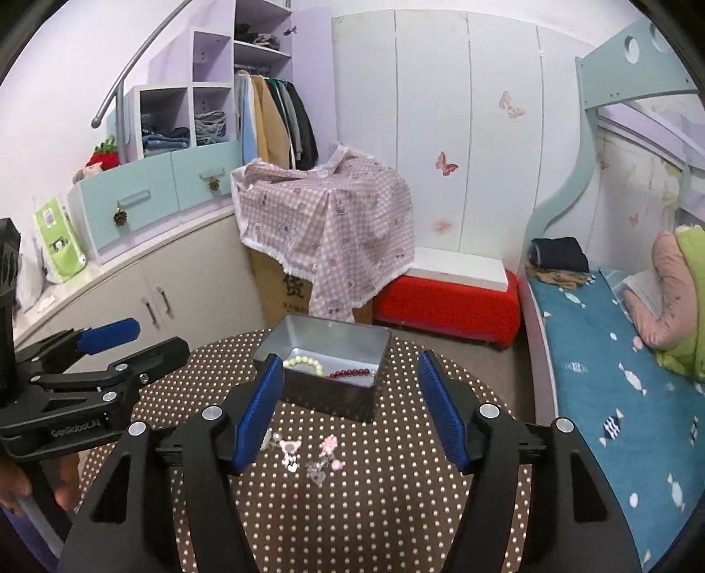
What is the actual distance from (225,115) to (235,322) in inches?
38.38

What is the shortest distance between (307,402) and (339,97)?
1600 millimetres

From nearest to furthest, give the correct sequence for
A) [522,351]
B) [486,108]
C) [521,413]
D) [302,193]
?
1. [302,193]
2. [521,413]
3. [486,108]
4. [522,351]

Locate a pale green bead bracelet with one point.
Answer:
(304, 362)

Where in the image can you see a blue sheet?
(617,388)

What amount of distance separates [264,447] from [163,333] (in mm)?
774

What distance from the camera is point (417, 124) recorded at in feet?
4.010

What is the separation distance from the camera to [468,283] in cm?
123.1

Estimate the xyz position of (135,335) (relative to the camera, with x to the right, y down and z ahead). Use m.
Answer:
(-0.174, 0.034, 0.173)

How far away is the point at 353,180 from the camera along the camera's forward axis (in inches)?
40.73

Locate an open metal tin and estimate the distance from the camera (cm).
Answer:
(324, 384), 26.5 cm

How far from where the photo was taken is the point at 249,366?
1.202 ft

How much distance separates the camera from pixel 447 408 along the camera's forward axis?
0.079m

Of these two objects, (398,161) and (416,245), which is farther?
(416,245)

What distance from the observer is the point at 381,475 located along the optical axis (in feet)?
0.741

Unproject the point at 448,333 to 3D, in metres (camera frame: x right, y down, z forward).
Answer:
(0.541, 0.211, 1.375)

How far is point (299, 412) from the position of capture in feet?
0.983

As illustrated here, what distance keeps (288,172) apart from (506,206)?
112.9 centimetres

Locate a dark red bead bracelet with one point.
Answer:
(350,373)

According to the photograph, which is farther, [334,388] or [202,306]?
[202,306]

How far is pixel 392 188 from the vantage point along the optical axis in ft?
3.947

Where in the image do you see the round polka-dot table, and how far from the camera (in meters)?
(375, 507), 0.196 meters
